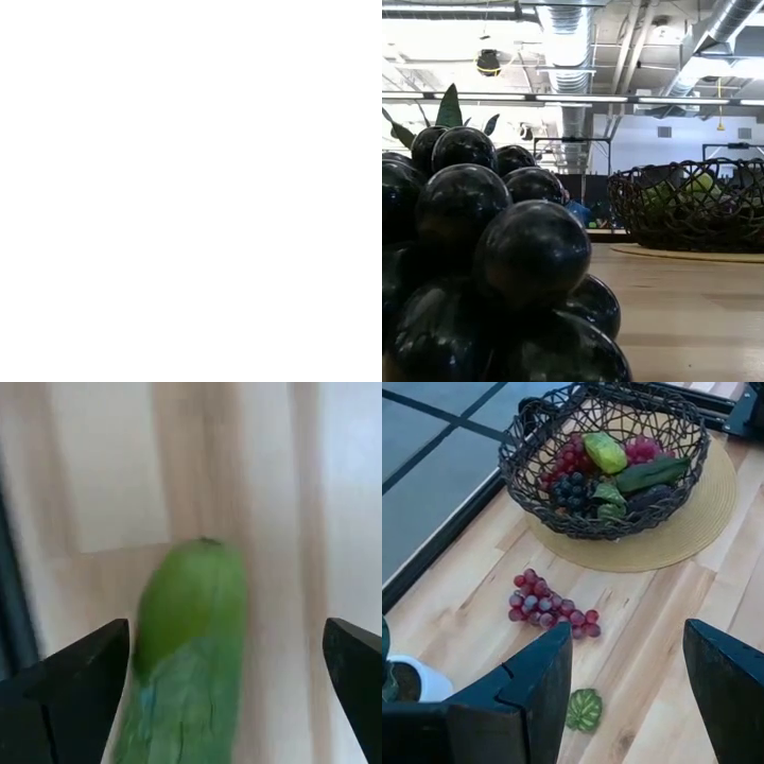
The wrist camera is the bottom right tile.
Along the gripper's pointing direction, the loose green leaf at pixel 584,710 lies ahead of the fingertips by 23 centimeters.
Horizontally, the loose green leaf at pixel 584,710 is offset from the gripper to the left.
